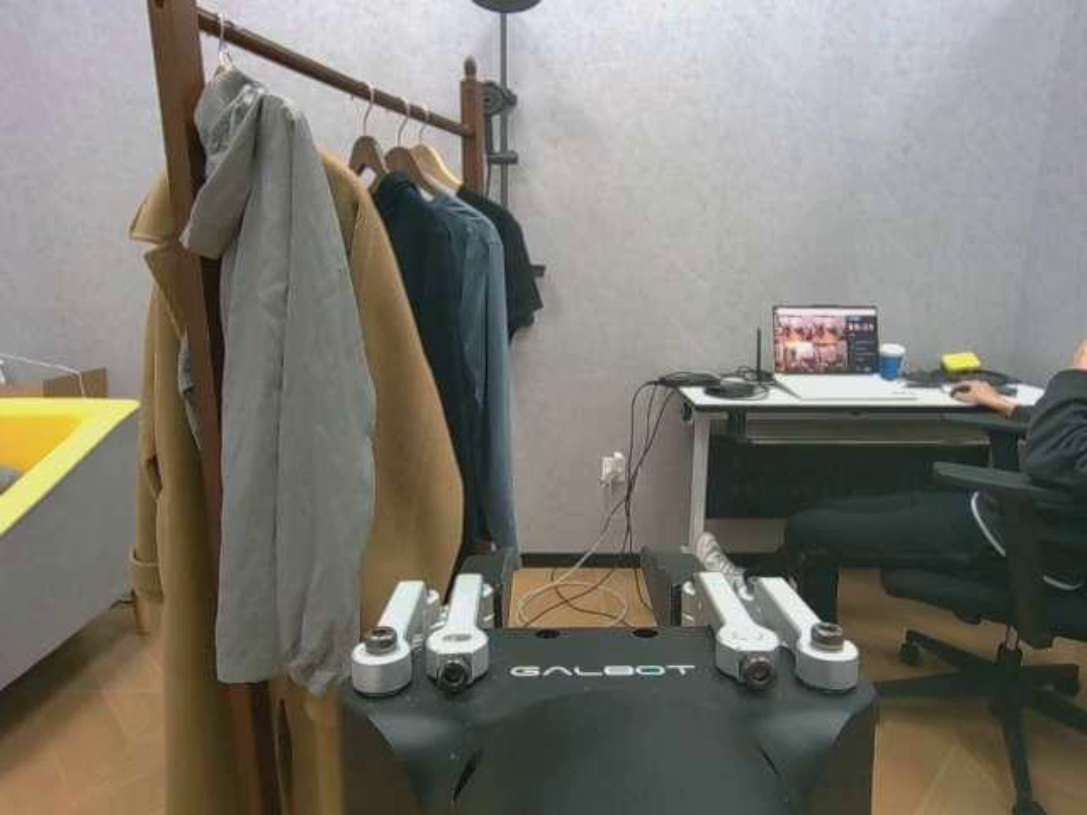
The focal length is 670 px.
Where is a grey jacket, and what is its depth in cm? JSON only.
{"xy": [296, 377], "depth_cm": 66.1}
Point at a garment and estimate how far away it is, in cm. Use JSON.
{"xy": [522, 296], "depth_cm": 116.8}
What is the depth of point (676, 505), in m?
2.474
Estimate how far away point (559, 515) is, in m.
2.498
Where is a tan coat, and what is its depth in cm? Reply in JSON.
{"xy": [416, 510], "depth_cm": 79.1}
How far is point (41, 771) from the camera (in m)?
1.500
